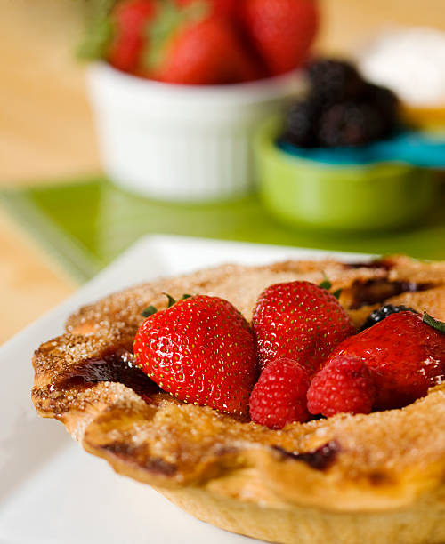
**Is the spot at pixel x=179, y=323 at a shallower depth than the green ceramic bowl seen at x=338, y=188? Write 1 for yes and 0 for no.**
1

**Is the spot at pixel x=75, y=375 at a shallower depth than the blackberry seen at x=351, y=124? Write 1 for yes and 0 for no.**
1

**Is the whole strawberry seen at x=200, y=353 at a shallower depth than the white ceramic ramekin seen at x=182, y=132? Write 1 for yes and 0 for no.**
1

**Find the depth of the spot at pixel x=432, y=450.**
I'd say 32.8 cm.

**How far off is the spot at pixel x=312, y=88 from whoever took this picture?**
Around 53.2 cm.

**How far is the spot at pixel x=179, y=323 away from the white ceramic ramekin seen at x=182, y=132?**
They're about 22.4 cm apart.

